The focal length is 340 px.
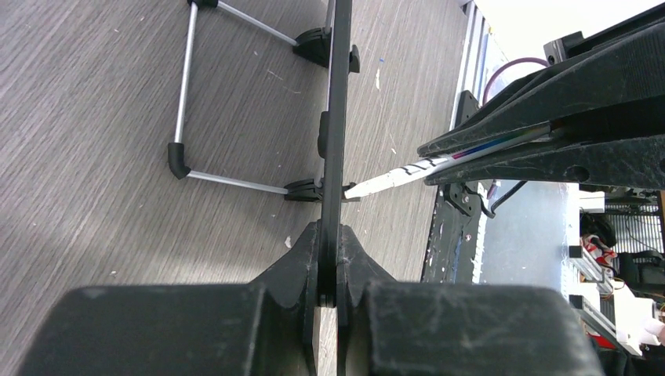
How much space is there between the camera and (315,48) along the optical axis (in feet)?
1.08

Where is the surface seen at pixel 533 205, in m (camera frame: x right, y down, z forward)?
(0.405, 0.031, 0.677)

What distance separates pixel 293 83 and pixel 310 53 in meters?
0.04

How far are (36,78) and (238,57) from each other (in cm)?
14.0

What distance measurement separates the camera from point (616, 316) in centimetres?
85.8

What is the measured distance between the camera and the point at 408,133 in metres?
0.43

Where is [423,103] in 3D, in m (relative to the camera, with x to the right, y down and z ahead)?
(0.127, -0.121, 0.469)

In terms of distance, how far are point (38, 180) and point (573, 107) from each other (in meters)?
0.28

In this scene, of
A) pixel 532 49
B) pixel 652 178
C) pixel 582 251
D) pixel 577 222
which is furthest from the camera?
pixel 577 222

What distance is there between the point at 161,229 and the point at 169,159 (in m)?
0.05

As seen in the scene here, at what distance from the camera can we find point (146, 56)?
9.49 inches

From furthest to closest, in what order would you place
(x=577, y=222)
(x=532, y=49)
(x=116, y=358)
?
(x=577, y=222) > (x=532, y=49) > (x=116, y=358)

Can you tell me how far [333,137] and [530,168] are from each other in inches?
4.28

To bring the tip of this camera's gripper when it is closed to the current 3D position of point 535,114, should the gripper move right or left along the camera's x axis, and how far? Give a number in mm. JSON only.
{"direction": "right", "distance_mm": 96}

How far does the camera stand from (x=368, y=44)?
408mm

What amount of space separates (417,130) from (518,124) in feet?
0.96

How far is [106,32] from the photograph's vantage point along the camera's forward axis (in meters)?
0.23

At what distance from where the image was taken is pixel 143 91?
237mm

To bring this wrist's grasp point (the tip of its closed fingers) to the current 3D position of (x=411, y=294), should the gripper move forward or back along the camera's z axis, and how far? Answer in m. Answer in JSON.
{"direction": "back", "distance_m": 0.116}

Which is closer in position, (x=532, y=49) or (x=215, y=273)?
(x=215, y=273)

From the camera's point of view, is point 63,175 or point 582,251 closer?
point 63,175

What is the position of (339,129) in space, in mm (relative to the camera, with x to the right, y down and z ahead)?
(2, -20, 111)

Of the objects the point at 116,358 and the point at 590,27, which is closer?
the point at 116,358

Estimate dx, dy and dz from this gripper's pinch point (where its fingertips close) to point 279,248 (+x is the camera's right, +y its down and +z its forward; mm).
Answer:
(-42, 32, 141)

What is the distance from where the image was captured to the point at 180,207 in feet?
0.80

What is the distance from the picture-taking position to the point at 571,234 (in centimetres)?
80.5

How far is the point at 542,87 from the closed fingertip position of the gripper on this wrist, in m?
0.12
